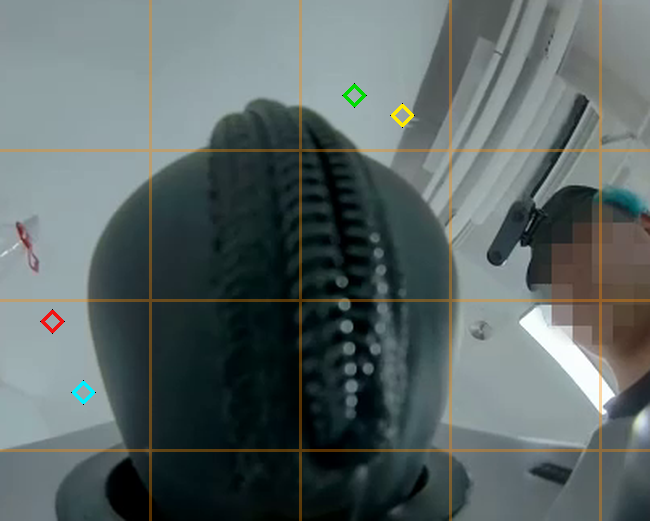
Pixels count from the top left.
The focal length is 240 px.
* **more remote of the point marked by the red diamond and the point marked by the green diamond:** point marked by the green diamond
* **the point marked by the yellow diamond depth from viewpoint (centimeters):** 126.7
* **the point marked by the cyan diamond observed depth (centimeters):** 43.8
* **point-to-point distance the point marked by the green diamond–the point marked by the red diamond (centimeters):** 109.6
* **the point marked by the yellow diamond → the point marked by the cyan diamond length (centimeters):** 185.7
